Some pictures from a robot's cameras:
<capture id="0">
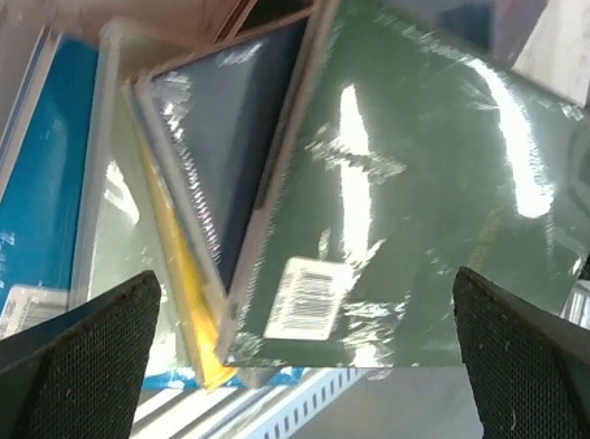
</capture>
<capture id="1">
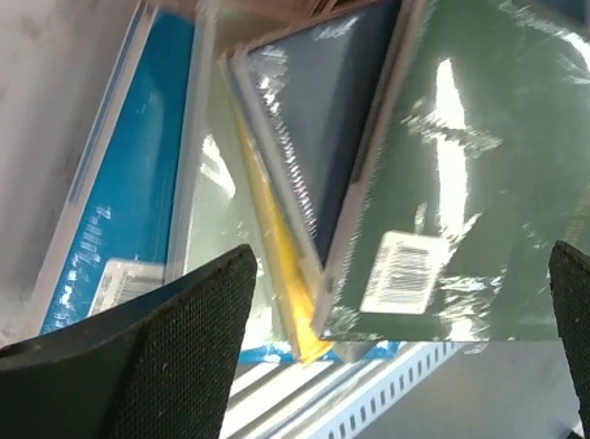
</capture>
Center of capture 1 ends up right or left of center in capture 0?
left

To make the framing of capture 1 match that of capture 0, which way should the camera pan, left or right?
right

